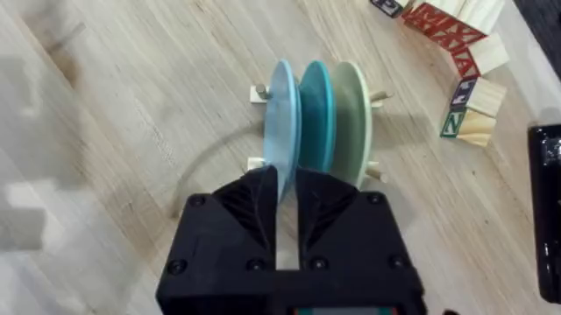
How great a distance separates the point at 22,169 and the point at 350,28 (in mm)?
352

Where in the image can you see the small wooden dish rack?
(259, 92)

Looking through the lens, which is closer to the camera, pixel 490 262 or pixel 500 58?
pixel 500 58

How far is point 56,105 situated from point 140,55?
0.096 metres

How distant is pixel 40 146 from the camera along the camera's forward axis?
315 mm

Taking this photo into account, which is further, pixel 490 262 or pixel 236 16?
pixel 490 262

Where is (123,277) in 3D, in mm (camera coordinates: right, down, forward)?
(-165, 128, 327)

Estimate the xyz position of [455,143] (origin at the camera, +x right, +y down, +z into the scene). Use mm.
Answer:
(174, -10, 326)

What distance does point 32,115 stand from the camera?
0.312 metres

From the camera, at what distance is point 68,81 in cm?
31.0

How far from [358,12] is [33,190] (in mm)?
365

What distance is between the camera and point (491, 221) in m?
0.333

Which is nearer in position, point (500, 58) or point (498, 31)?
point (500, 58)

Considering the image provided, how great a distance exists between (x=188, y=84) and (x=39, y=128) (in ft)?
0.502

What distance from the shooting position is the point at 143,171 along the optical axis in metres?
0.319

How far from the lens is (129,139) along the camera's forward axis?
1.038 feet

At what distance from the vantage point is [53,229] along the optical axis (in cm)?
32.2

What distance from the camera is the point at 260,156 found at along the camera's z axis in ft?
1.052
